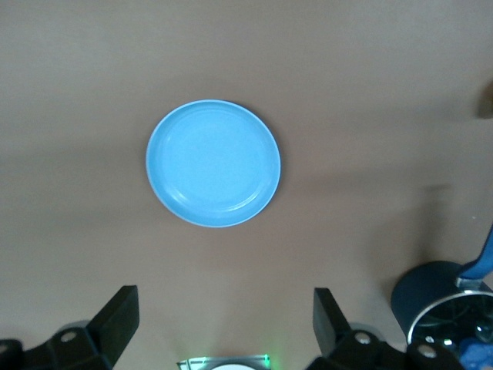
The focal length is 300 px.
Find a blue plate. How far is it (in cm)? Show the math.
Position in the image: (212, 159)
Endpoints: (146, 163), (280, 163)
Apparent size = 280 − 146 = 134 px
Physical size ≈ 20.0 cm
Depth = focal length × physical size ÷ apparent size = 300 × 20.0 ÷ 134 = 44.8 cm
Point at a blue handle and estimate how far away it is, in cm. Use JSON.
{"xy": [474, 270], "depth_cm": 43.5}
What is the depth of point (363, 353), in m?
0.096
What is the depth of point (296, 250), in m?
0.521
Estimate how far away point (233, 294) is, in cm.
56.1
